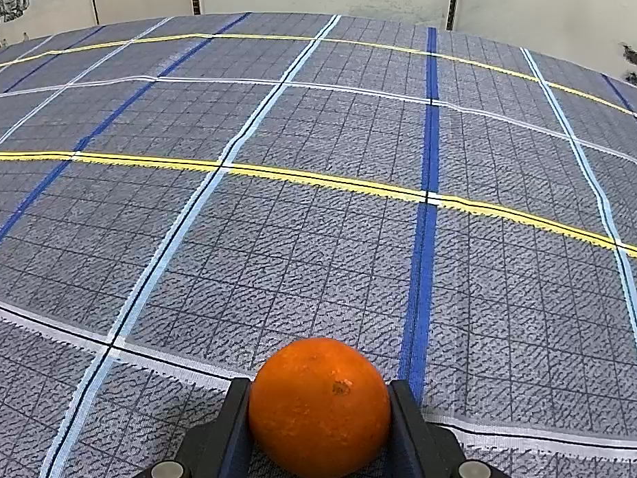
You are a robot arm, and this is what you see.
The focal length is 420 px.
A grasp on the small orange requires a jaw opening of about 37 millimetres.
